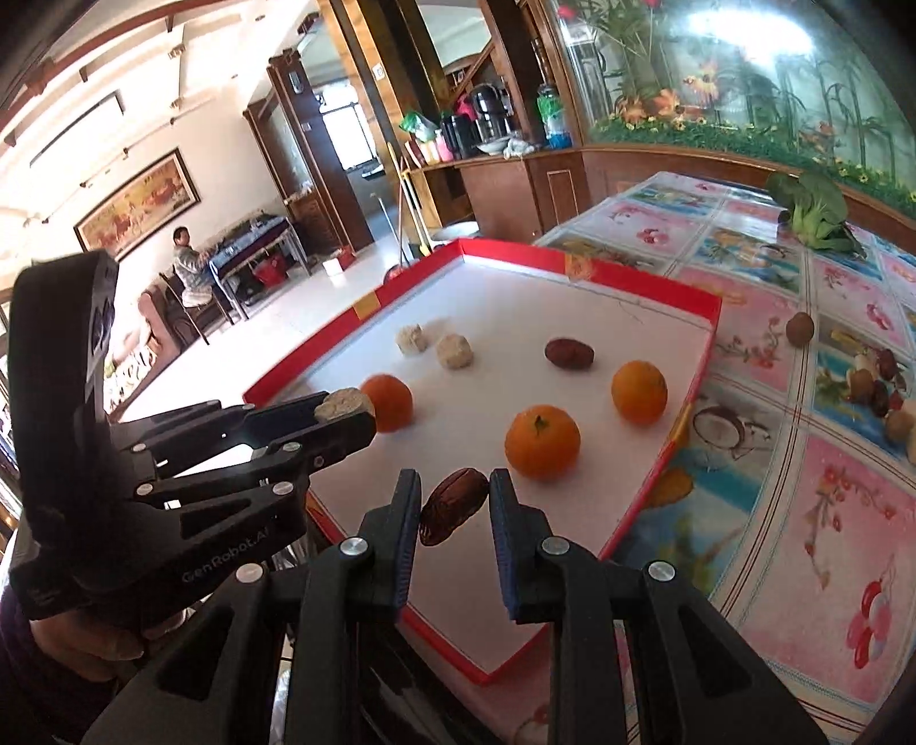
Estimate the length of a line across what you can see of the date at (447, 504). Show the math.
Physical size ≈ 1.5 cm
Edge pixels: (434, 489), (465, 523)
Size in the image = √((465 - 434)² + (523 - 489)²) = 46 px
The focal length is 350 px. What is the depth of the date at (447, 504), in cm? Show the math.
Depth = focal length · physical size / size in the image = 350 · 1.5 / 46 = 11.4 cm
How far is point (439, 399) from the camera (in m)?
0.217
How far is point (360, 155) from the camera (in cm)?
399.8
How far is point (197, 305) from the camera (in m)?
2.786
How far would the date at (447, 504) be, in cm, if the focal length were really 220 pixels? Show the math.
Depth = focal length · physical size / size in the image = 220 · 1.5 / 46 = 7.2 cm
